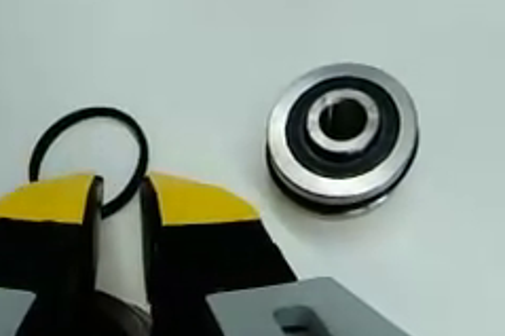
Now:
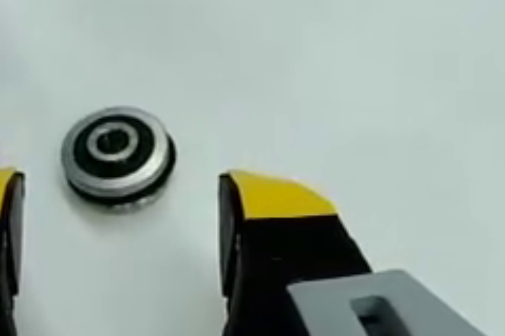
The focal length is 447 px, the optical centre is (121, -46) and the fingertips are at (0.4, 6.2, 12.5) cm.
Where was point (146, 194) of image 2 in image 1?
[384, 193]
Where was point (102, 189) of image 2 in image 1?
[332, 193]
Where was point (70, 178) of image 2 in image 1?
[281, 177]
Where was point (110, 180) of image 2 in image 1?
[345, 180]
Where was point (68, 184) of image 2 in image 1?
[276, 186]
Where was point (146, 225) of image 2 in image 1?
[378, 233]
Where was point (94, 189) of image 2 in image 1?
[318, 193]
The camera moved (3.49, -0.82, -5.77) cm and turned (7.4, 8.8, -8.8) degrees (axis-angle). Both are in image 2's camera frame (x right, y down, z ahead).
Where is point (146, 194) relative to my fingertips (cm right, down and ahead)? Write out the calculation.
Match in image 1: (384, 193)
Lens distortion: too large to triangulate
Depth by eye ~ 14.5 cm
Right of the camera ~ 0.9 cm
Down from the camera ~ 8.7 cm
From the fingertips = (right, down, depth) - fingertips = (0.9, 8.7, 14.5) - (0.4, 6.2, 12.5) = (0.5, 2.5, 2.0) cm
Would the fingertips close on that exact spot? no
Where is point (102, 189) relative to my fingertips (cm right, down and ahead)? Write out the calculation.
Match in image 1: (332, 193)
Lens distortion: too large to triangulate
Depth by eye ~ 14.2 cm
Right of the camera ~ -0.7 cm
Down from the camera ~ 8.3 cm
From the fingertips = (right, down, depth) - fingertips = (-0.7, 8.3, 14.2) - (0.4, 6.2, 12.5) = (-1.1, 2.1, 1.7) cm
Would the fingertips close on that exact spot? no
